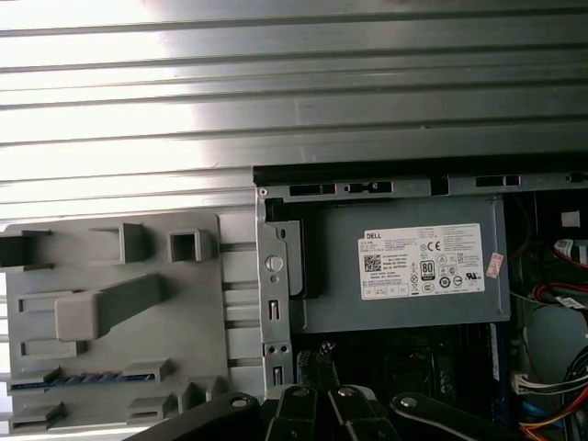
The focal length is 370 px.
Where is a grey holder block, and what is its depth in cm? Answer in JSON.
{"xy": [86, 316], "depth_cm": 23.2}
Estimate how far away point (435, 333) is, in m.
0.363
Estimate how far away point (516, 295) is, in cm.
36.0
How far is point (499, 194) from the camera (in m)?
0.223
